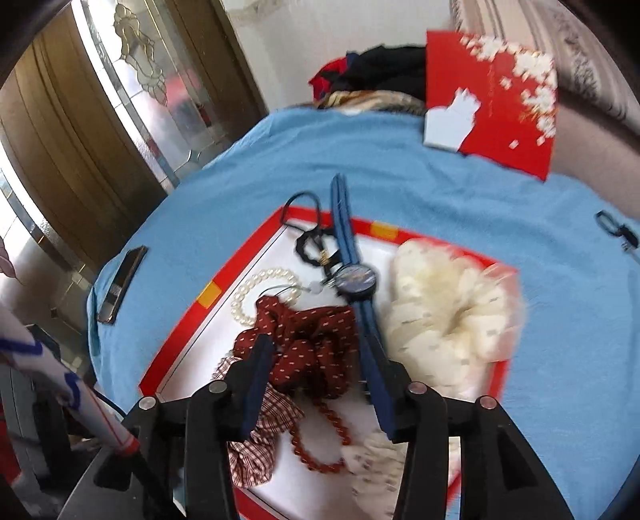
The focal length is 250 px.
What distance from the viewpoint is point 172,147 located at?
0.73 metres

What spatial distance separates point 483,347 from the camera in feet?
0.42

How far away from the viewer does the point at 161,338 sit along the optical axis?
246mm

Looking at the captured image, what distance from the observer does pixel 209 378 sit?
0.645ft

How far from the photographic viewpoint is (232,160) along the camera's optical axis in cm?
50.8

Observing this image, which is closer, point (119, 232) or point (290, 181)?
point (290, 181)

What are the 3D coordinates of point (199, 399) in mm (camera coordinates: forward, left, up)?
(67, 38, -41)

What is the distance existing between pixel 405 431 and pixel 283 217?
260 millimetres

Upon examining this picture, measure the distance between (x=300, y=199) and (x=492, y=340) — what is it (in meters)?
0.29

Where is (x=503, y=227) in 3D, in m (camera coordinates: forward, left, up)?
(0.217, -0.213, 0.055)

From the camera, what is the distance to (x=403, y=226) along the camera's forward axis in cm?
25.4

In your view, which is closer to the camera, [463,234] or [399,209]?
[463,234]

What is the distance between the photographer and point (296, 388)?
0.565 ft

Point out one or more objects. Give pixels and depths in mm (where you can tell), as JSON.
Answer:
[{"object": "blue watch", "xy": [356, 280], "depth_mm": 208}, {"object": "white floor", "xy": [199, 363], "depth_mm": 208}, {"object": "red bead bracelet", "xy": [320, 440]}, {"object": "cream scrunchie", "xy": [448, 316], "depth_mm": 156}, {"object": "dark red dotted scrunchie", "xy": [316, 344], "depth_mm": 162}, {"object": "small black clip", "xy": [616, 232]}]

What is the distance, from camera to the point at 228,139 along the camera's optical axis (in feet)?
2.94

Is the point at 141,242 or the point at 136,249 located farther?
the point at 141,242

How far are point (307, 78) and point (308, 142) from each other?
0.64 metres

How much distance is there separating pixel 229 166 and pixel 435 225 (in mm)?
461
